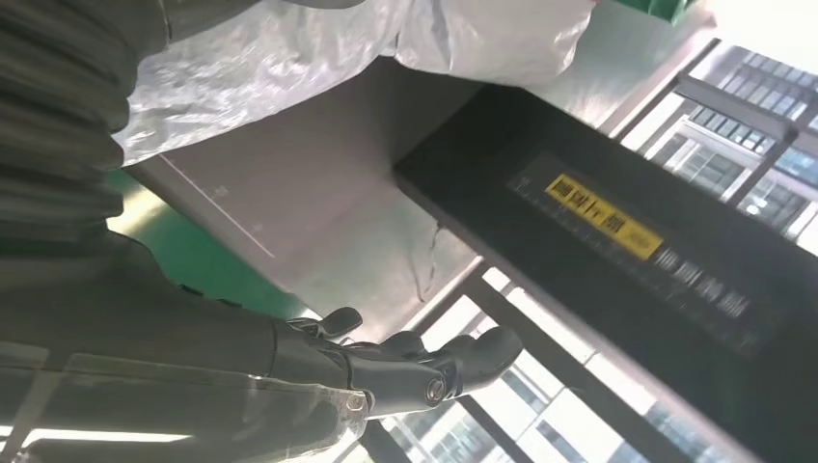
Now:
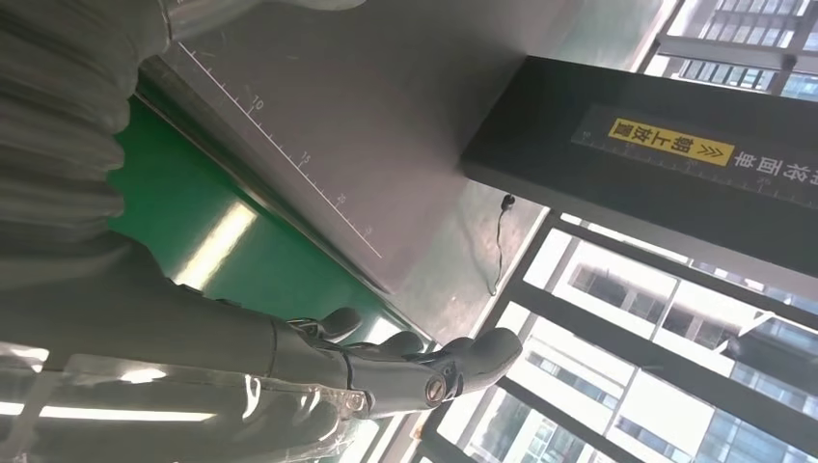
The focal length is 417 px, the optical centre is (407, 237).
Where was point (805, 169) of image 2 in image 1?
[721, 287]
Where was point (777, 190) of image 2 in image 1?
[684, 302]
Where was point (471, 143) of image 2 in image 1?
[409, 156]
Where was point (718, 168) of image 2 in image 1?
[638, 260]
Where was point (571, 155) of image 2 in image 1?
[503, 201]
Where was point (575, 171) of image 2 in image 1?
[501, 219]
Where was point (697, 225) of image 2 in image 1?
[599, 316]
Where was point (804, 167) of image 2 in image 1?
[720, 284]
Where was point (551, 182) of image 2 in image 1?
[473, 224]
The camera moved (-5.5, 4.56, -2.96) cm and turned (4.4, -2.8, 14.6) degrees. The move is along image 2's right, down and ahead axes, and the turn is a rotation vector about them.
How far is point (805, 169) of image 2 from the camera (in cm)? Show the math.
Match in image 1: (721, 287)
Lens distortion: small
Corrected for the turn = (721, 287) rotated by (-4.4, 2.8, -14.6) degrees = (762, 235)
Parallax in y = 235 - 169 = 66 px
Pixels from centre = 235 - 237 = -2 px
Depth = (focal length * move down - pixels from centre * move ahead) / parallax = (417 * 4.56 - (-2) * (-2.96)) / 66 = (1901.52 - 5.92) / 66 = 1895.6 / 66 = 28.7 cm
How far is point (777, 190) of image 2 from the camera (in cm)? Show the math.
Match in image 1: (684, 302)
Lens distortion: small
Corrected for the turn = (684, 302) rotated by (-4.4, 2.8, -14.6) degrees = (729, 259)
Parallax in y = 259 - 190 = 69 px
Pixels from centre = 259 - 237 = 22 px
Depth = (focal length * move down - pixels from centre * move ahead) / parallax = (417 * 4.56 - 22 * (-2.96)) / 69 = (1901.52 - (-65.12)) / 69 = 1966.64 / 69 = 28.5 cm
